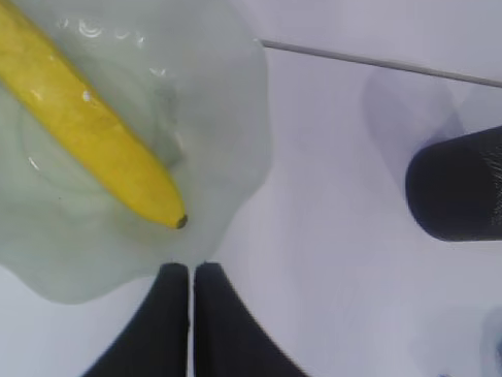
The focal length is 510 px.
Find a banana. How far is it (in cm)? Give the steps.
Location: (7, 41)
Opposite edges: (25, 108), (71, 64)
Size in pixels = √((71 - 25)² + (108 - 64)²) = 64 px
Real size ≈ 3.6 cm
Distance from the camera = focal length · real size / size in pixels = 510 · 3.6 / 64 = 28.7 cm
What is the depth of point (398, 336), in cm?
37.2
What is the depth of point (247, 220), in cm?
35.5
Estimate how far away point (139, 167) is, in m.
0.294
